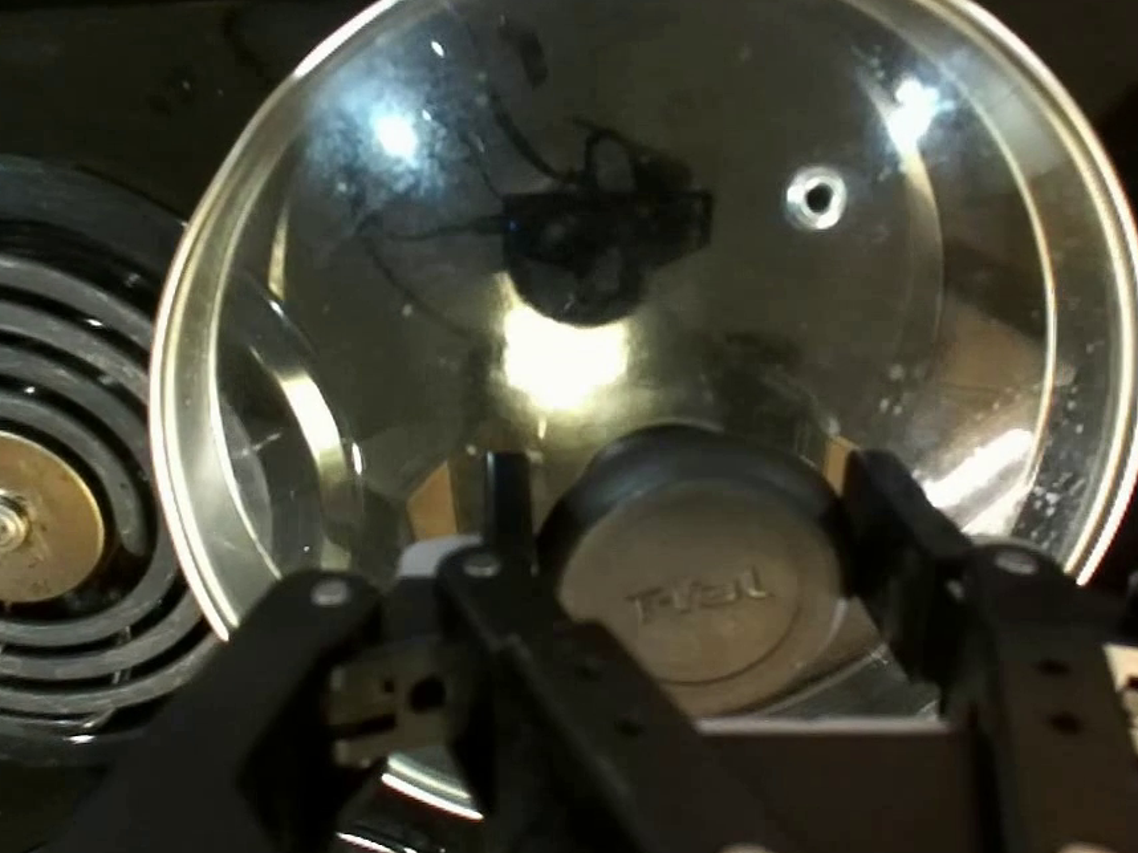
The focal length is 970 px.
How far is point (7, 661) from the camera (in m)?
0.28
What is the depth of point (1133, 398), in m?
0.20
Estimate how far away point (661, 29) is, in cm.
19.4
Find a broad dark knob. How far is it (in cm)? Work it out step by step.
Location: (703, 602)
Edges: (594, 461), (828, 655)
Apparent span = √((828 - 594)² + (655 - 461)²) = 304 px
True span ≈ 5.1 cm
Distance from the camera = focal length × true span / apparent span = 970 × 5.1 / 304 = 16.3 cm
